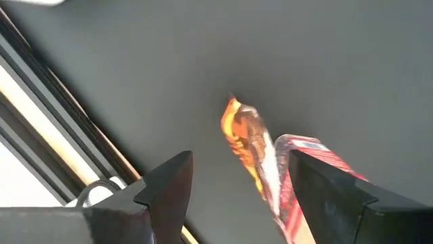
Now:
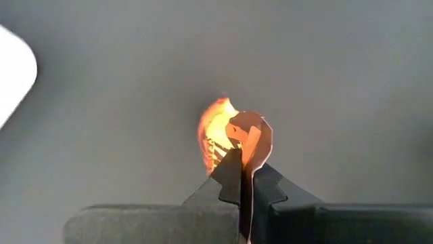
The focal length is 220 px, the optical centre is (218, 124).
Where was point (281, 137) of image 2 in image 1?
[395, 65]
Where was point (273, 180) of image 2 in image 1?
on the gripper
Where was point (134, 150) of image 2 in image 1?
[249, 11]
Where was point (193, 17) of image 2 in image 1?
out of view
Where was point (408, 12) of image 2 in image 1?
out of view
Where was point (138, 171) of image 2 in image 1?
[242, 37]
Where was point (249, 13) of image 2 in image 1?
out of view
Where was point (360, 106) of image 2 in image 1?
out of view
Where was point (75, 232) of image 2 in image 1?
on the gripper
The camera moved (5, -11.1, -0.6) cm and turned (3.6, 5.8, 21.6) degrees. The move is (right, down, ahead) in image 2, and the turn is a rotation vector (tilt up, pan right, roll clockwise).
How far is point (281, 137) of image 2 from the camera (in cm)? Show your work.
Same point in image 1: (395, 65)
Lens distortion: small
Corrected for the turn = (395, 65) rotated by (-3.6, -5.8, -21.6) degrees = (330, 31)
Disparity in y = 31 - 137 = -106 px
Pixels from centre = 31 - 124 = -93 px
Depth = (focal length * move down - pixels from centre * move ahead) / disparity = (220 * (-11.1) - (-93) * (-0.6)) / (-106) = (-2442 - 55.8) / (-106) = -2497.8 / (-106) = 23.6 cm
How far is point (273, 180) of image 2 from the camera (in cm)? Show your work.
Same point in image 1: it moves with the camera, so can't triangulate
Depth ~ 7.3 cm
